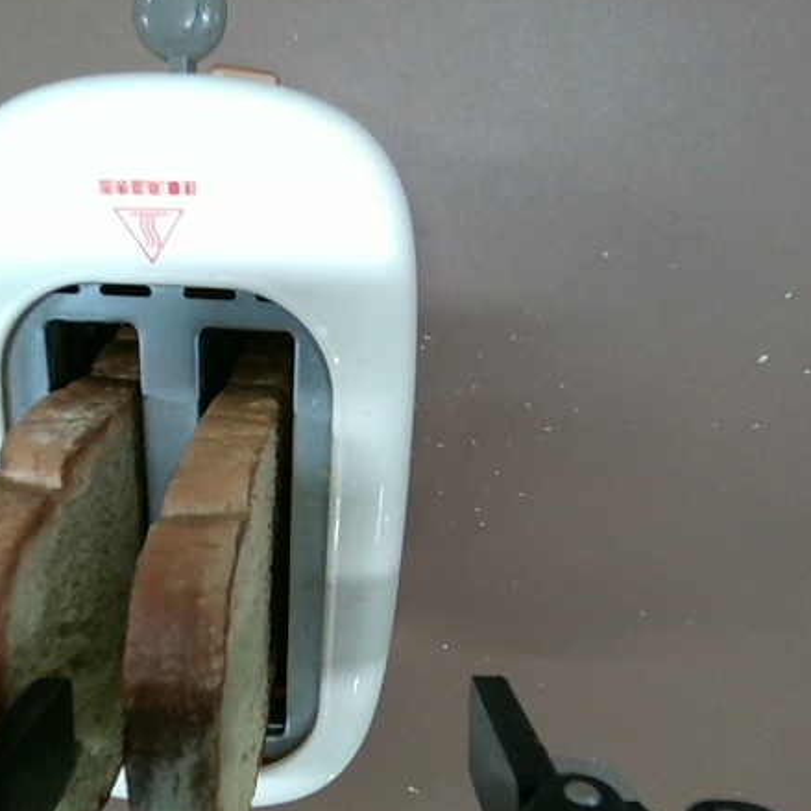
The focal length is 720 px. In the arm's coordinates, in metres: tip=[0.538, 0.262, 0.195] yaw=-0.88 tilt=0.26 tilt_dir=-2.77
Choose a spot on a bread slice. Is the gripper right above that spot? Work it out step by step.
Bread slice: pixel (26, 588)
Where the gripper would land: (294, 594)
Error right in the picture ≈ -0.044 m
Error up in the picture ≈ 0.039 m
Picture right, in the arm's axes = (cos(yaw), sin(yaw)) = (cos(-0.88), sin(-0.88)) = (0.637, -0.771)
Picture up, in the arm's axes = (-sin(yaw), cos(yaw)) = (0.771, 0.637)
Move = error right × picture right + error up × picture up = -0.044 × (0.637, -0.771) + 0.039 × (0.771, 0.637) = (0.002, 0.059) m
Goal = tip + move = (0.538, 0.262) + (0.002, 0.059) = (0.540, 0.321) m
Distance to move = √(0.002² + 0.059²) = 0.059 m
Lined up (within 0.02 m)? 0.059 ≥ 0.02, so no
